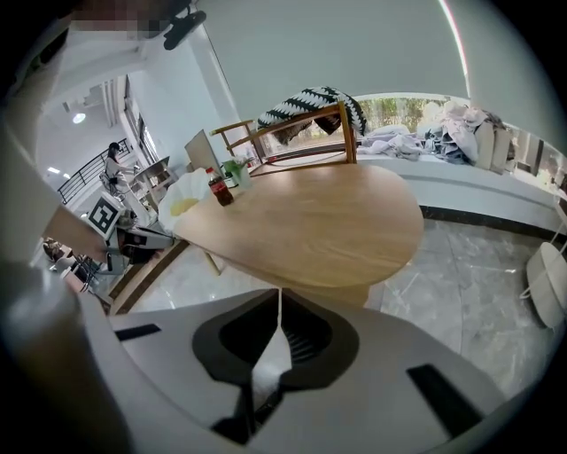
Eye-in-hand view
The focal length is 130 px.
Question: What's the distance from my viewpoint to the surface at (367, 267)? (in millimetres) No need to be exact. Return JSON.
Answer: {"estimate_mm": 163}

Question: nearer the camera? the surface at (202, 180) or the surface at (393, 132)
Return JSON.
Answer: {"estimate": "surface at (393, 132)"}

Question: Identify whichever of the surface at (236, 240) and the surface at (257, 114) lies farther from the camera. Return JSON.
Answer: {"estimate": "surface at (257, 114)"}

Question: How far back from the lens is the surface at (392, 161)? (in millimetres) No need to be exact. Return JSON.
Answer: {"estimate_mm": 575}

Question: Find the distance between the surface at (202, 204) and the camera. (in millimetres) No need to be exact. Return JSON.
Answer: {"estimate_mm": 700}

